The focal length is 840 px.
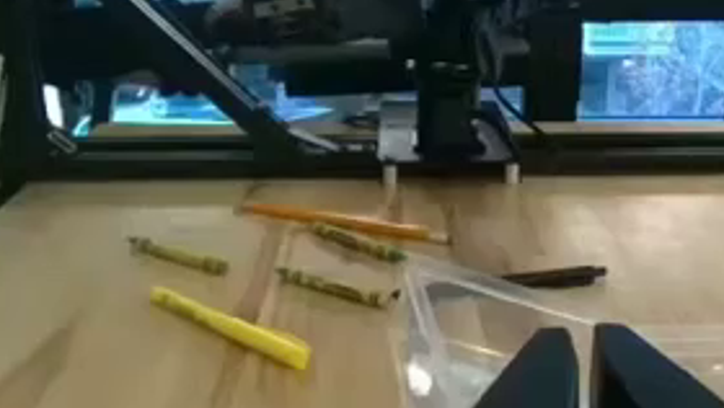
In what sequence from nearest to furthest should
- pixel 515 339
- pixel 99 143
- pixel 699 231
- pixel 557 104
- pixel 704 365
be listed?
pixel 704 365 < pixel 515 339 < pixel 699 231 < pixel 99 143 < pixel 557 104

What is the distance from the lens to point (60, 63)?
2.545 feet

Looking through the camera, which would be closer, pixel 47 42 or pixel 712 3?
pixel 47 42

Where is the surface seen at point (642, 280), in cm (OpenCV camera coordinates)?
(19.0, 5.2, 54.7)

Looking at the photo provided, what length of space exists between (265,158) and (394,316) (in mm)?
296

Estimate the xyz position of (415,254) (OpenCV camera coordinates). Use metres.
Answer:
(0.040, 0.036, 0.601)

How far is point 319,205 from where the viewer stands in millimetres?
695

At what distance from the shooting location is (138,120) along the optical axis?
2.815 feet

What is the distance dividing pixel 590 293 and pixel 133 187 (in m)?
0.40

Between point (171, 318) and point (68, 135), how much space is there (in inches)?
12.91

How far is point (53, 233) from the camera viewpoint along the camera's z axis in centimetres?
65.6

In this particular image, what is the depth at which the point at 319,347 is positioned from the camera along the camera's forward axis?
485 mm

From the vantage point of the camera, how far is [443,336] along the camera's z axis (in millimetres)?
488

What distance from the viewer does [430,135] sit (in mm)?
750

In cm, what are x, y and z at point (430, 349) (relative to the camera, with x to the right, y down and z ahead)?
(4.0, 8.3, 47.6)

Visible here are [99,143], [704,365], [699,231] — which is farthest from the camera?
[99,143]

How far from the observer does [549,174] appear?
0.76 meters

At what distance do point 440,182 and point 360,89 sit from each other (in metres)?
0.20

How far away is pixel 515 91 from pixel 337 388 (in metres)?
0.69

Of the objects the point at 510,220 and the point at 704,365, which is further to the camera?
the point at 510,220

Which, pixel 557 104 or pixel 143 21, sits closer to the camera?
pixel 143 21

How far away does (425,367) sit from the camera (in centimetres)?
45.8

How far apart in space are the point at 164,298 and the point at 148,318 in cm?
1.8
